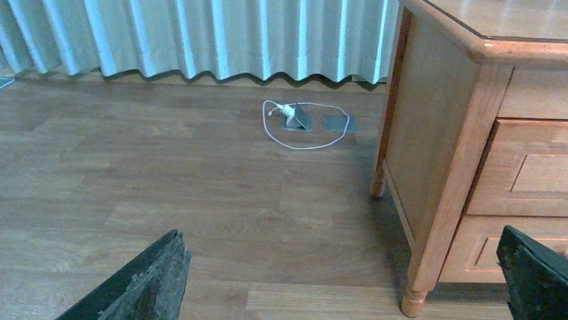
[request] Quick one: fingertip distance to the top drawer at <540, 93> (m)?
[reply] 0.432m
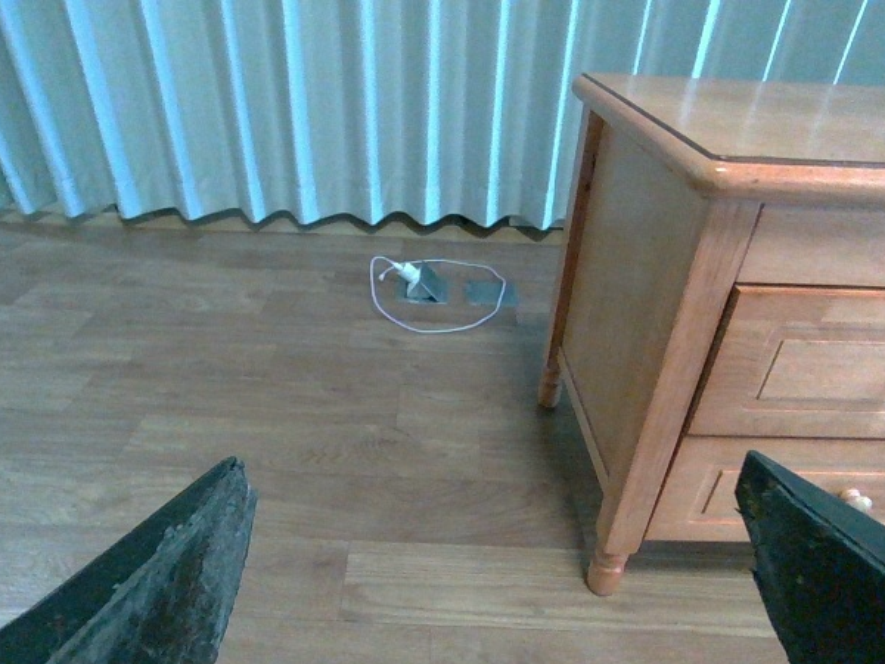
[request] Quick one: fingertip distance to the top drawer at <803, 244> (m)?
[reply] 0.432m
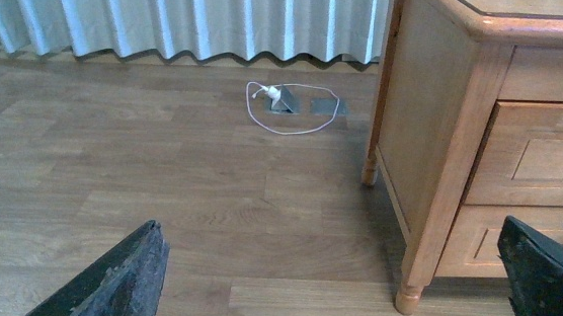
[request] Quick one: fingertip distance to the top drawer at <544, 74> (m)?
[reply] 0.432m
